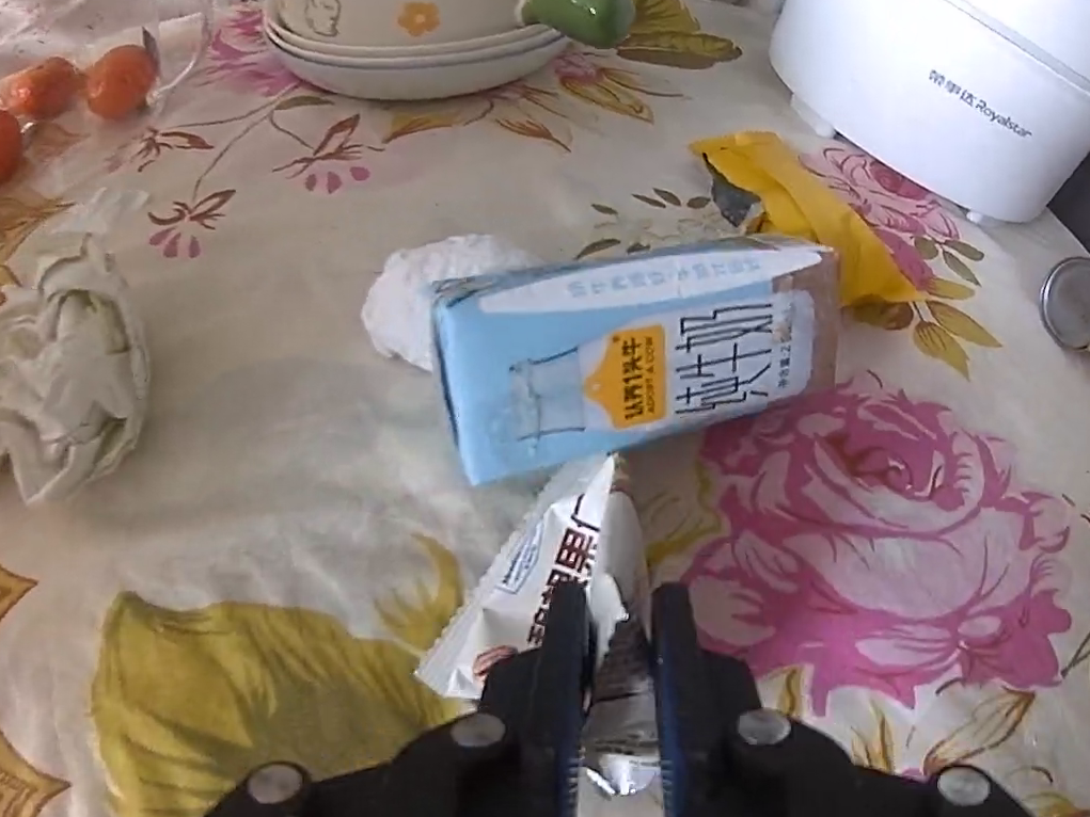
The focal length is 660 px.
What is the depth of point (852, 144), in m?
0.341
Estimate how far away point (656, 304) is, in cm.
16.5
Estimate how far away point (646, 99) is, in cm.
31.4
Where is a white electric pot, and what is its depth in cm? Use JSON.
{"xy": [957, 89], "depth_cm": 26.6}
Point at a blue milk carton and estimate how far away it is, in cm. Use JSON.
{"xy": [634, 361], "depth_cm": 16.7}
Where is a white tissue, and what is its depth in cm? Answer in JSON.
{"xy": [410, 297], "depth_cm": 18.7}
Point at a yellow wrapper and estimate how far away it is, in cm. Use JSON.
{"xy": [807, 217], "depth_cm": 25.1}
